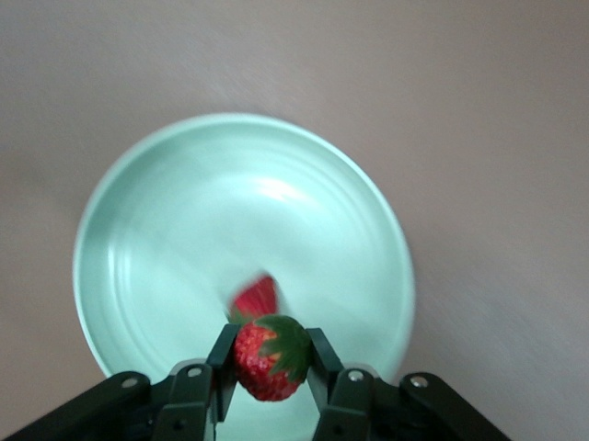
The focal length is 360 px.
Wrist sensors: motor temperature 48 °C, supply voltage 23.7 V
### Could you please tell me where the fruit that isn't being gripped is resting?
On the mint-coloured dish

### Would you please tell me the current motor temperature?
48 °C

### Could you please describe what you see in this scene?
A black two-fingered gripper is holding a red strawberry with green leaves. Below it, a pale mint-coloured round dish with another strawberry on it sits on a plain greyish-brown surface.

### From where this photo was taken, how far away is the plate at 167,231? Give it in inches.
9.0 inches

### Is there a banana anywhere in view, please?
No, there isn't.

